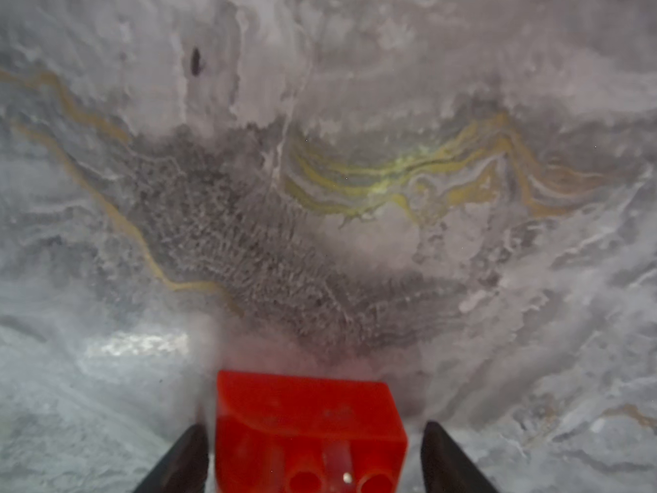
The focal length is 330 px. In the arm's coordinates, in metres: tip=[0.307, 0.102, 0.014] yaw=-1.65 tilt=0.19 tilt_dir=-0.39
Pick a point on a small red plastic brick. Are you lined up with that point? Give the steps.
Small red plastic brick: pixel (310, 446)
Spot straight below the gripper: (311, 444)
Gap right in the image ~ -0.001 m
Gap up in the image ~ 0.016 m
Image right, in the arm's axes = (cos(yaw), sin(yaw)) = (cos(-1.65), sin(-1.65)) = (-0.079, -0.997)
Image up, in the arm's axes = (-sin(yaw), cos(yaw)) = (0.997, -0.079)
Move = gap right * image right + gap up * image up = -0.001 * (-0.079, -0.997) + 0.016 * (0.997, -0.079) = (0.016, 0.000) m
Goal = tip + move = (0.307, 0.102) + (0.016, 0.000) = (0.323, 0.102) m
Length of the move = sqrt(0.016**2 + 0.000**2) = 0.016 m
Lined up (within 0.02 m)? 0.016 < 0.02, so yes
